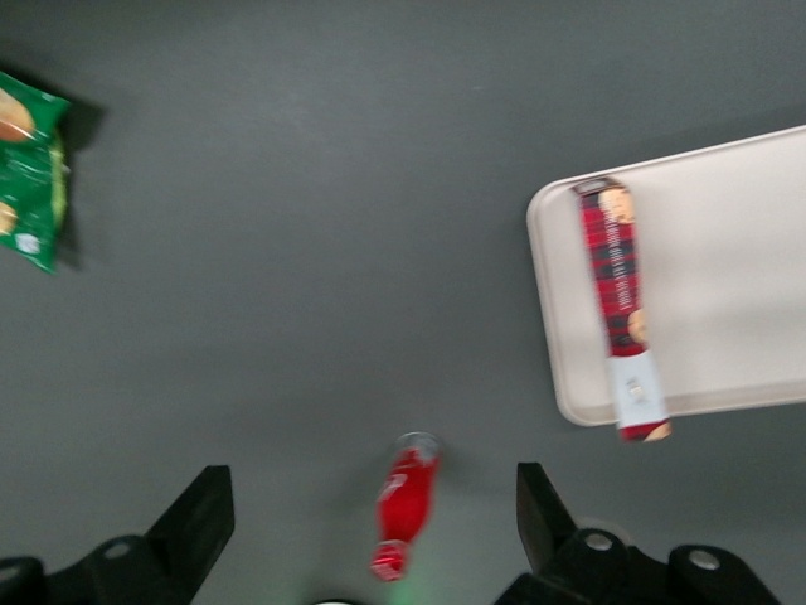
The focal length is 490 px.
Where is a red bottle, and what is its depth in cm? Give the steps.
Position in the image: (406, 506)
Edges: (378, 497), (428, 514)
Span in the image = sqrt((428 - 378)^2 + (514 - 497)^2) = 53 px
Physical span ≈ 5.0 cm
Depth = focal length * physical span / span in the image = 490 * 5.0 / 53 = 46.2 cm
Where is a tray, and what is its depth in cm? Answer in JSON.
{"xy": [718, 277], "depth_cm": 47.1}
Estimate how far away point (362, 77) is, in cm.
48.0
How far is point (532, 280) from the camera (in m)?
0.506
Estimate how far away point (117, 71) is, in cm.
52.1
